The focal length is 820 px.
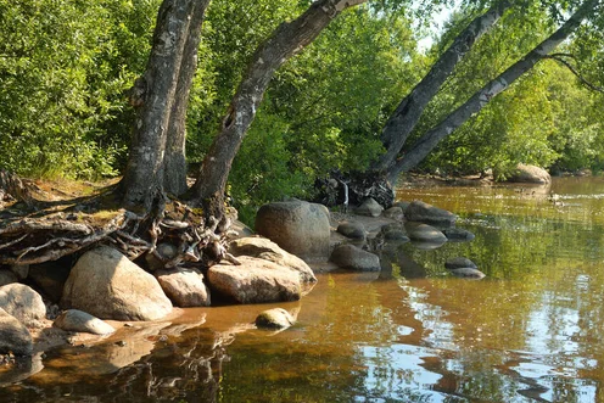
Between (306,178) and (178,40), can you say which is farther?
(306,178)

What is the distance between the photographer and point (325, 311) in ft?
34.1

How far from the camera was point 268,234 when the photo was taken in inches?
548

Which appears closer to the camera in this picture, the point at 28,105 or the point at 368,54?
the point at 28,105

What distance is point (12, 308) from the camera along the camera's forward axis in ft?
27.8

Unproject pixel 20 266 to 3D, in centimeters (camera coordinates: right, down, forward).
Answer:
(-319, 73, 932)

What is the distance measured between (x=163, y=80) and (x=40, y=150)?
7.29 feet

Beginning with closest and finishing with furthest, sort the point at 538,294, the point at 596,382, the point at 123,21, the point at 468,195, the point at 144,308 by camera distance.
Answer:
the point at 596,382, the point at 144,308, the point at 538,294, the point at 123,21, the point at 468,195

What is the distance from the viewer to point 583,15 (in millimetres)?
20015

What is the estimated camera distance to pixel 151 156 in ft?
35.5

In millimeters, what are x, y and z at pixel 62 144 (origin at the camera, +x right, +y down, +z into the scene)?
(-3477, -832, 11967)

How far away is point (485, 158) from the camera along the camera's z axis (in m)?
32.6

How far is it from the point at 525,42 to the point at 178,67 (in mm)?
15367

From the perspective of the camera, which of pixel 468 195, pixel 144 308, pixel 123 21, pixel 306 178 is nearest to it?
pixel 144 308

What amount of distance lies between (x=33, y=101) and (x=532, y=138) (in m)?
28.7

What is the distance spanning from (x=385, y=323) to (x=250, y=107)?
407cm

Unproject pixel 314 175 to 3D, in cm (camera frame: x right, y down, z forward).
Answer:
(30, -59, 1902)

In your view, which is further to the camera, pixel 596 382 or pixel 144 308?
pixel 144 308

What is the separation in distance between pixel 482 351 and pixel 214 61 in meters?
9.46

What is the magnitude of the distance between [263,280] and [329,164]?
865 centimetres

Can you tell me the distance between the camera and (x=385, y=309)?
10.6 metres

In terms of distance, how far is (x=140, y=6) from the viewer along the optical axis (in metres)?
14.4

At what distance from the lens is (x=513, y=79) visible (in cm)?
2168
